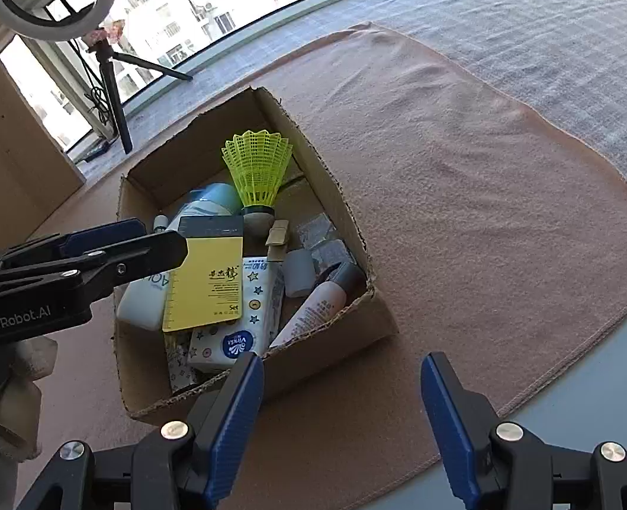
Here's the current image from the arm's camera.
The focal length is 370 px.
1. Which one's further back, the wooden clothespin seen at <278, 232> or the yellow ruler card seen at <209, 284>?
wooden clothespin
2. How far into the scene is the spot at pixel <405, 29>, counting from the camera, in m? Number only.
0.442
3. Work out whether the cardboard box seen at <333, 335> or the yellow-green shuttlecock seen at <259, 169> is the more distant one.
yellow-green shuttlecock
4. how far away is the grey checked cloth seen at <605, 26> from the camera in this shot
(in m) Number only.
0.319
5. Tell which is farther away: the spot at pixel <75, 497> or the pink towel seen at <487, 234>.
pink towel seen at <487, 234>
6. Given the spot at pixel <62, 89> and the spot at pixel <500, 284>, return the one farther from the camera.
spot at pixel <62, 89>
7. Which object, the spot at pixel <510, 388> or the spot at pixel <299, 138>, has more distance to the camera?
spot at pixel <299, 138>
8. depth from camera for the spot at pixel <441, 500>
(in m) Number only.
0.156
